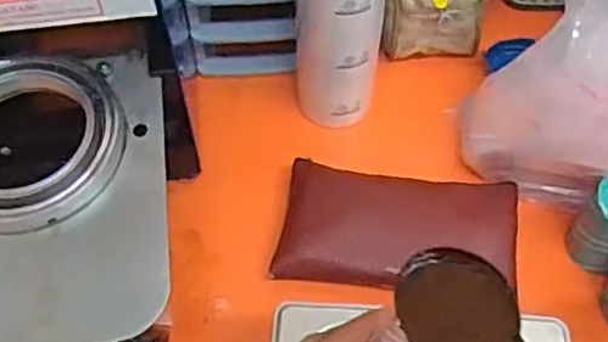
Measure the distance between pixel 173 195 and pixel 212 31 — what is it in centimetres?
15.1

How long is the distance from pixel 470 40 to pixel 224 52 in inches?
8.87

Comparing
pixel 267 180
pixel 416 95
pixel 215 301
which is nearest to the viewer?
pixel 215 301

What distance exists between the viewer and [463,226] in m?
0.558

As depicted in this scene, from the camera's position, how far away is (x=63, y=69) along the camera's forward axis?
47.8 cm

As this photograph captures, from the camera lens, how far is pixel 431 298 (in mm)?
272

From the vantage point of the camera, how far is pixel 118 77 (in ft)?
1.616

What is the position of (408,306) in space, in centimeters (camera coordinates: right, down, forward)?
(3.9, 5.0, 27.3)

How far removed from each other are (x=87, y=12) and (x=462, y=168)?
0.327m

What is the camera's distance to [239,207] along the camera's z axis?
60.8 centimetres

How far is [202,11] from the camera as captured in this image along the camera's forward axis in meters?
0.628

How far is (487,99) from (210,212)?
244mm

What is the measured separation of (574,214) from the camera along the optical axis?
0.578m

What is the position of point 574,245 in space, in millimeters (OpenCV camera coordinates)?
(208, 57, 569)

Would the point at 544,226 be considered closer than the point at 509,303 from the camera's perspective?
No

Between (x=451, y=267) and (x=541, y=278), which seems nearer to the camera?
(x=451, y=267)

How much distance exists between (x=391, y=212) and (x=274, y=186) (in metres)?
0.108

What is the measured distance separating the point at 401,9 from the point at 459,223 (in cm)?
18.4

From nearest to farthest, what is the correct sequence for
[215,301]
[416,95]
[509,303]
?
[509,303], [215,301], [416,95]

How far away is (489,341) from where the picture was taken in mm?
268

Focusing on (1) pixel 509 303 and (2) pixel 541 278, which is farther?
(2) pixel 541 278

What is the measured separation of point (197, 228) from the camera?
59.1 cm

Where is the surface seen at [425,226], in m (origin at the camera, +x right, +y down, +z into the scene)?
(0.092, 0.042, 0.558)
